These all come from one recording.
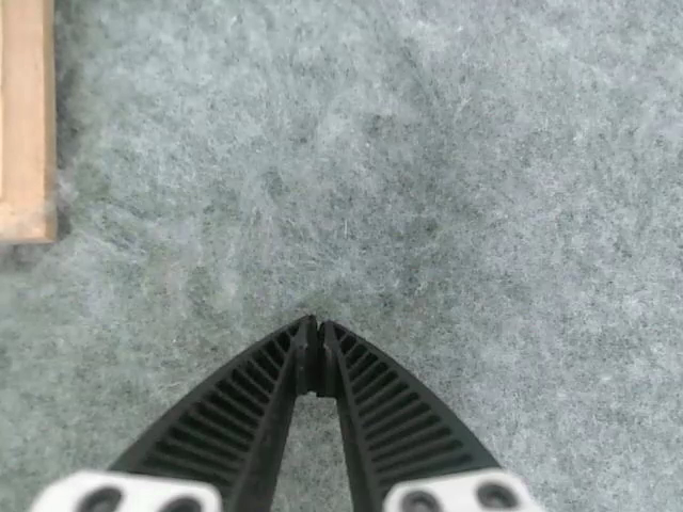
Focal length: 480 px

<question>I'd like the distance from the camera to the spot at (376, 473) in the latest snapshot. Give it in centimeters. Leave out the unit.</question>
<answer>8.2</answer>
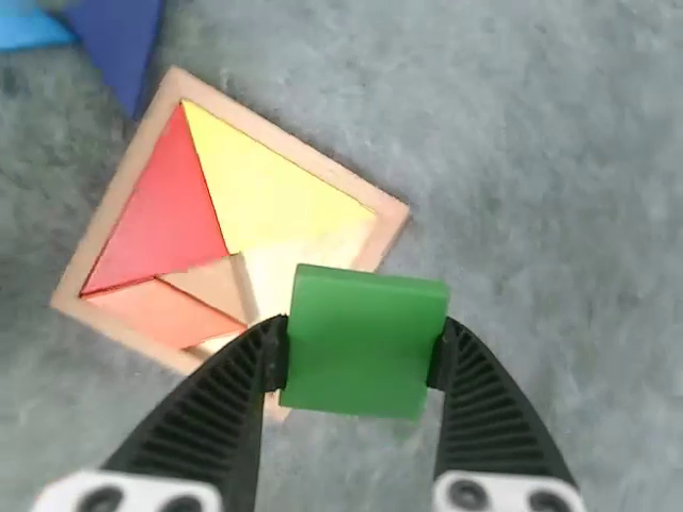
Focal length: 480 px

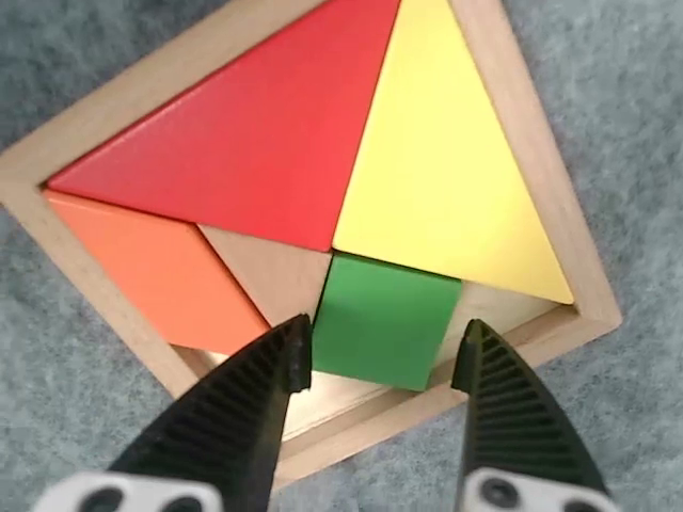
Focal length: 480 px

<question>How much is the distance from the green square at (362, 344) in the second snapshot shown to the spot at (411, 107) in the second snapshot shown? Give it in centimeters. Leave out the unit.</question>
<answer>13.8</answer>
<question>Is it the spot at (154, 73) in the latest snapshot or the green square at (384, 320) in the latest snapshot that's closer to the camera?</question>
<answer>spot at (154, 73) in the latest snapshot</answer>
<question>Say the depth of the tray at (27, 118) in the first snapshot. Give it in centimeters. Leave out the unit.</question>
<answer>13.1</answer>
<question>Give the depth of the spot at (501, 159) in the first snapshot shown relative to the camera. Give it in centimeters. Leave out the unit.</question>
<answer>17.3</answer>
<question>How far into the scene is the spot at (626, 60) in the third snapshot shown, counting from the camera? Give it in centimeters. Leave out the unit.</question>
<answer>12.4</answer>
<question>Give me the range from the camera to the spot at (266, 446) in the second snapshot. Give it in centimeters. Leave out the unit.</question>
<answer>25.0</answer>
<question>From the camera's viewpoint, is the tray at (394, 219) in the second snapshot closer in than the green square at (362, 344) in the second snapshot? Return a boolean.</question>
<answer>False</answer>
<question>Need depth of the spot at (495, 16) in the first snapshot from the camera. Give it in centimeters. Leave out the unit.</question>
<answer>18.2</answer>
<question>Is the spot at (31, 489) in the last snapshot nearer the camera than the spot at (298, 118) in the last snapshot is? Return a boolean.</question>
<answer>False</answer>
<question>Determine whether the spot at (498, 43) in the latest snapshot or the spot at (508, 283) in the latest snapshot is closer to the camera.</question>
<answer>spot at (498, 43) in the latest snapshot</answer>
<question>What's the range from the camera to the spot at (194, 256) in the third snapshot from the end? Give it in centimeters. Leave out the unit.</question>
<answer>14.2</answer>
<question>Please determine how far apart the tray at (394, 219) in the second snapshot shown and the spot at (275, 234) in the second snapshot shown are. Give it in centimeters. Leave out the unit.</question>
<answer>5.7</answer>
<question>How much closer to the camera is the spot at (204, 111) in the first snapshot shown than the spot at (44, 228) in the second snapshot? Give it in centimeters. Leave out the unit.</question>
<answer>7.9</answer>
